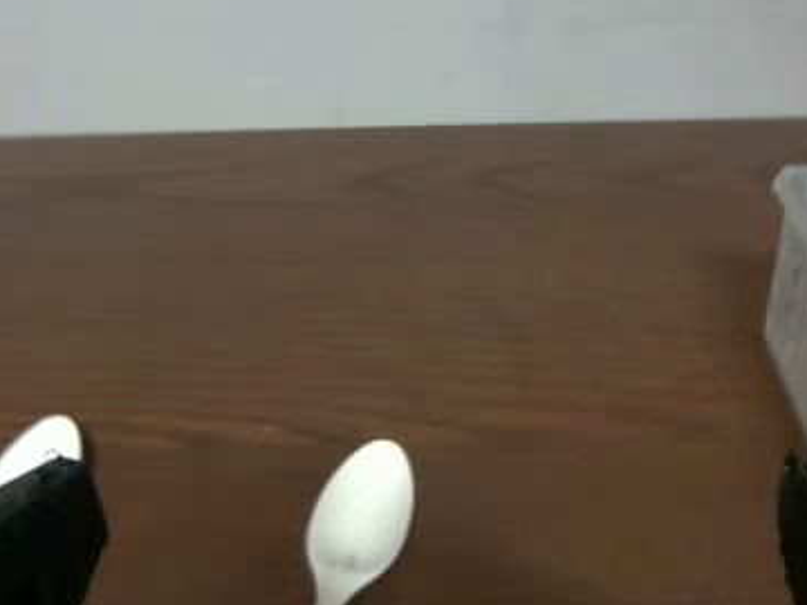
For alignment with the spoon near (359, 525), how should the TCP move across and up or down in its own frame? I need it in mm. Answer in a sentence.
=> To center the spoon near (359, 525) on the tool axis, the gripper moves 27 mm left and 149 mm down.
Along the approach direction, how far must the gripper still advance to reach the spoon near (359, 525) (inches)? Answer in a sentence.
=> Along the gripper's pointing direction, the spoon near (359, 525) lies ahead of the fingertips by 5.2 in.
